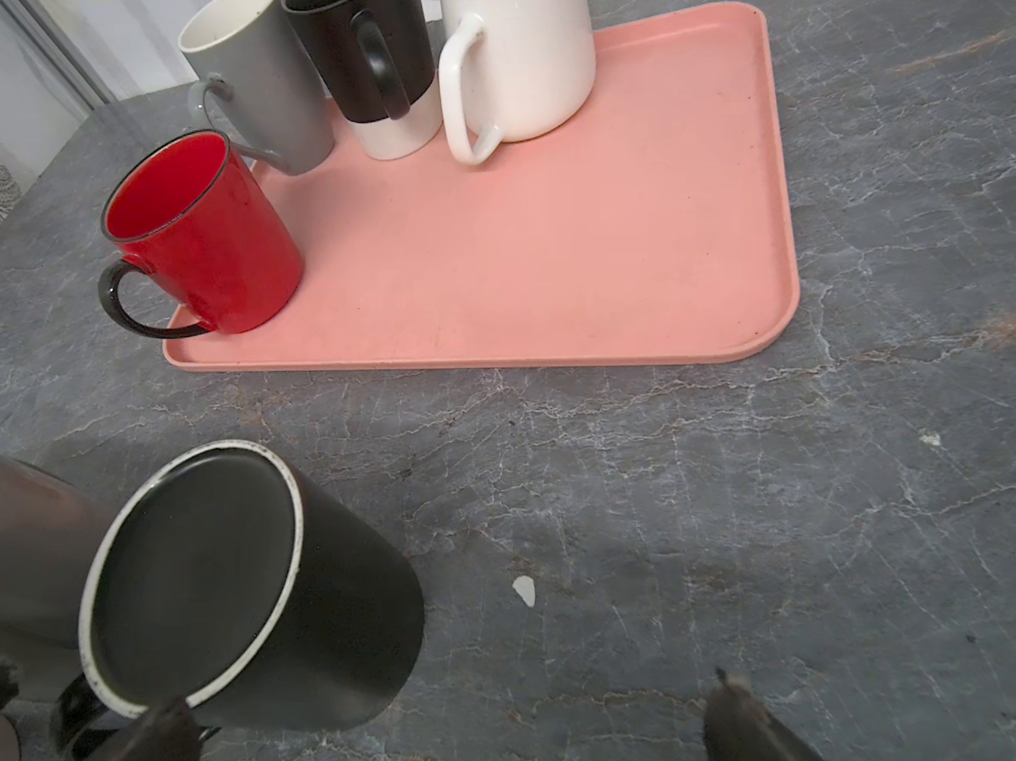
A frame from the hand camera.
**which way does the dark grey mug at column 240, row 47 move in the image to get to the red mug at column 195, row 227, up or down?
A: up
B: down**
B

**Is the red mug at column 195, row 227 thinner than 70mm across?
A: No
B: Yes**
A

